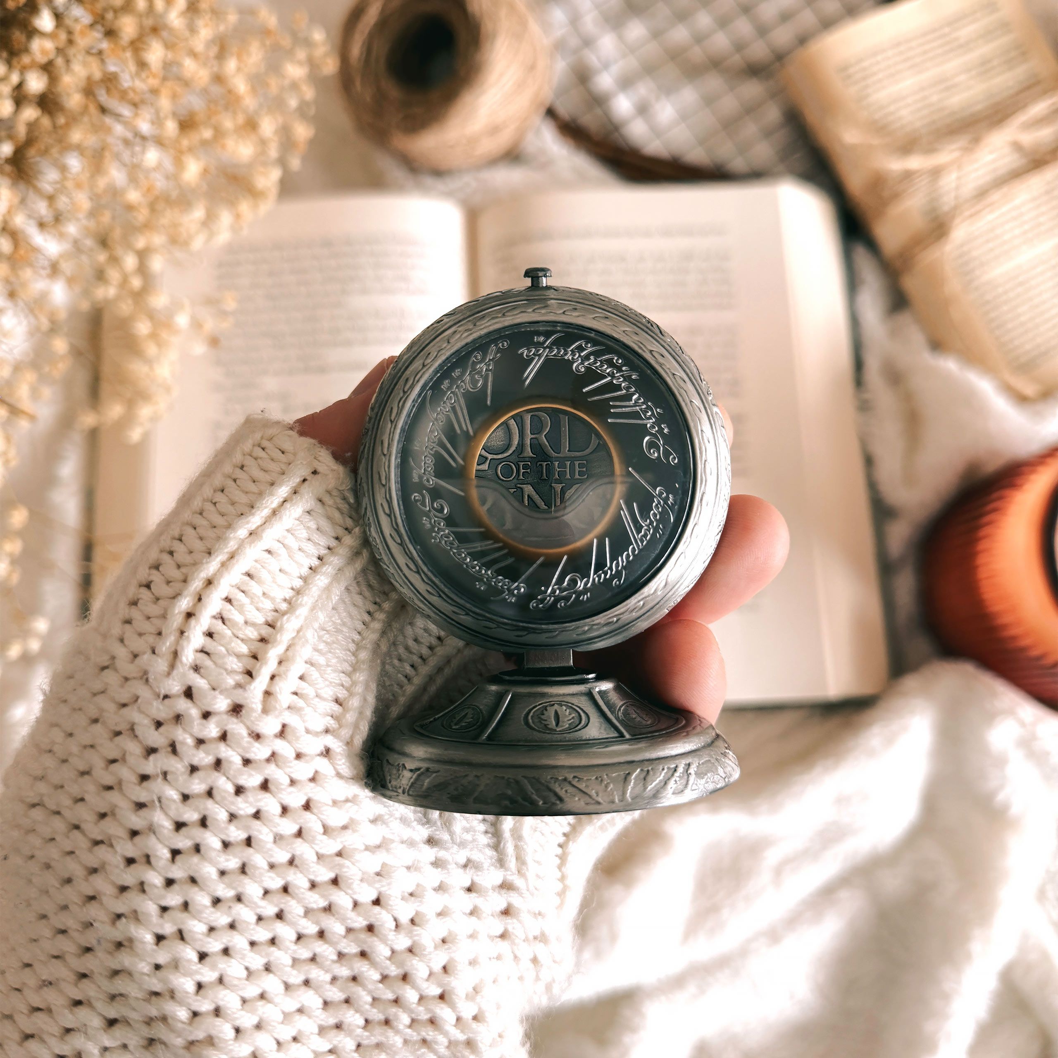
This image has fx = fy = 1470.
Q1. Tell me the distance from the camera to the ornate pedestal base. Measure in cm.
A1. 22.8

Q2. narrower than 10 cm, the pewter jewelry display at (544, 547)?
A2. yes

Q3. How long is it, the ornate pedestal base? Measure in cm.
A3. 5.6

Q4. The pewter jewelry display at (544, 547), length end to end? Measure in cm.
A4. 8.8

Q5. i need the depth for the pewter jewelry display at (544, 547)
Measure in cm.
A5. 23.6

